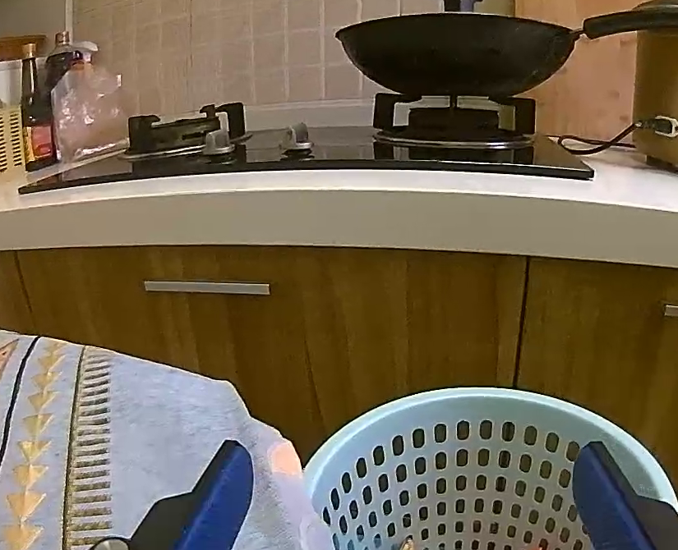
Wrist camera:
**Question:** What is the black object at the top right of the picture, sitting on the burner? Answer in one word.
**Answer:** Wok

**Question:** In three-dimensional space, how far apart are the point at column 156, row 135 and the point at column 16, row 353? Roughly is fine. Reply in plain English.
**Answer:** ~428 mm

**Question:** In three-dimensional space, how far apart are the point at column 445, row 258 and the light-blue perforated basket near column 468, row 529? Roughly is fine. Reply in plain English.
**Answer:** 275 mm or so.

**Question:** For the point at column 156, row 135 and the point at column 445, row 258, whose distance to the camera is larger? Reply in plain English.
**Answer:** The point at column 156, row 135 is farther.

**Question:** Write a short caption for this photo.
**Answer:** Robot gripper working in a home kitchen

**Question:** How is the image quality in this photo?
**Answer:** The picture is fairly soft and grainy, with indoor lighting.

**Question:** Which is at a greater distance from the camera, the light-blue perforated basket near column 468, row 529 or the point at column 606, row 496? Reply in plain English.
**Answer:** The light-blue perforated basket near column 468, row 529 is further.

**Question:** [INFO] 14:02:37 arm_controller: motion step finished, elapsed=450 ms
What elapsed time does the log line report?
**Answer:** 450 ms

